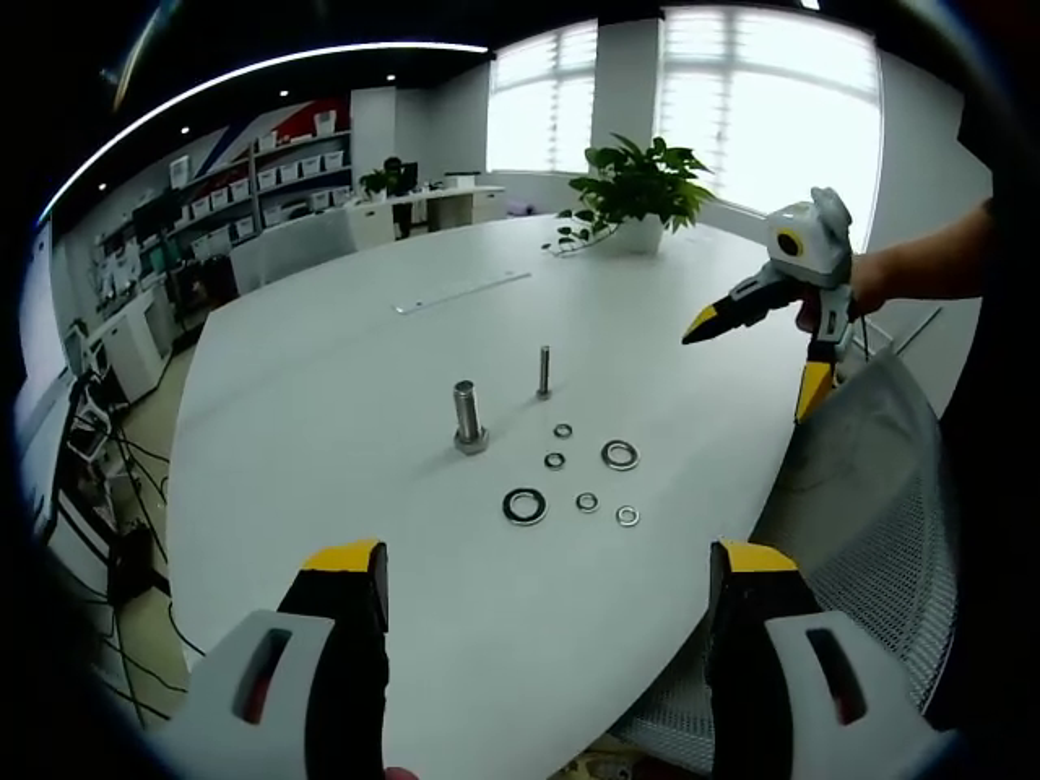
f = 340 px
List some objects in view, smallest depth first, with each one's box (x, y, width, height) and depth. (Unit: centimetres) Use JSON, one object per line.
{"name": "metal bolt", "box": [453, 380, 36, 75], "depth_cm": 30.7}
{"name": "white desk", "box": [167, 218, 639, 562], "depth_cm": 32.9}
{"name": "green potted plant", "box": [557, 133, 156, 122], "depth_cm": 82.4}
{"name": "green potted plant", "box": [359, 169, 31, 33], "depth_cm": 235.7}
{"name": "white storage bin", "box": [280, 162, 19, 22], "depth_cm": 263.6}
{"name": "white storage bin", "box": [263, 206, 21, 22], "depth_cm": 267.0}
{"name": "white storage bin", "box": [301, 154, 21, 23], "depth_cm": 277.5}

